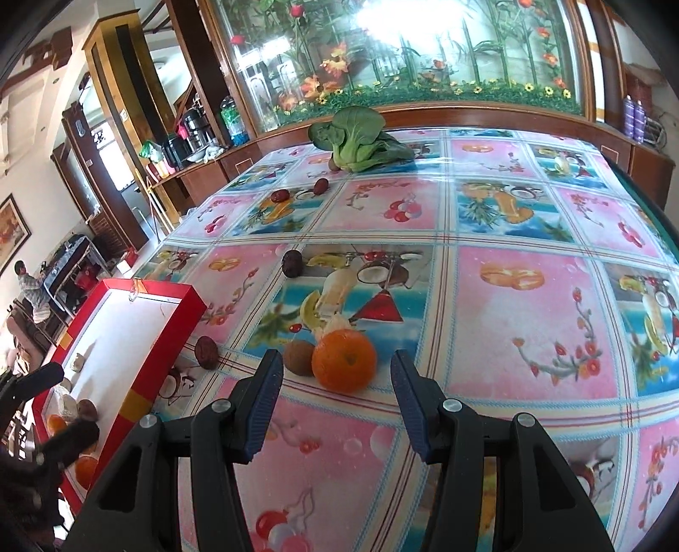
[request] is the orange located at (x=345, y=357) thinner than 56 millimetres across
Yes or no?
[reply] Yes.
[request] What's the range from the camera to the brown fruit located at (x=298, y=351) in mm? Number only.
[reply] 151
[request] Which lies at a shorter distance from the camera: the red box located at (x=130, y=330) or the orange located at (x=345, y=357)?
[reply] orange
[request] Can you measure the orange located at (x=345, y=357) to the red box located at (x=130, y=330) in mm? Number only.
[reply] 268
